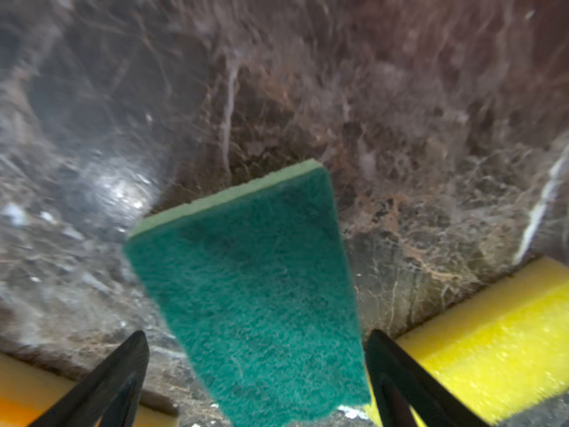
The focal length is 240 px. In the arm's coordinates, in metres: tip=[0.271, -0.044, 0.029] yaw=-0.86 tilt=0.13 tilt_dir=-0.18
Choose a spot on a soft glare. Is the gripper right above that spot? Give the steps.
Soft glare: pixel (120, 192)
Going straight down, the gripper lands at: (252, 343)
Gap right in the picture ≈ -0.048 m
Gap up in the picture ≈ 0.053 m
Picture right, in the arm's axes = (cos(yaw), sin(yaw)) = (cos(-0.86), sin(-0.86)) = (0.652, -0.758)
Picture up, in the arm's axes = (-sin(yaw), cos(yaw)) = (0.758, 0.652)
Move = gap right · picture right + gap up · picture up = -0.048 · (0.652, -0.758) + 0.053 · (0.758, 0.652) = (0.009, 0.071) m
Target = tip + move = (0.271, -0.044) + (0.009, 0.071) = (0.280, 0.027) m
Distance to move = √(0.009² + 0.071²) = 0.072 m
Lined up (within 0.02 m)? 0.072 ≥ 0.02, so no
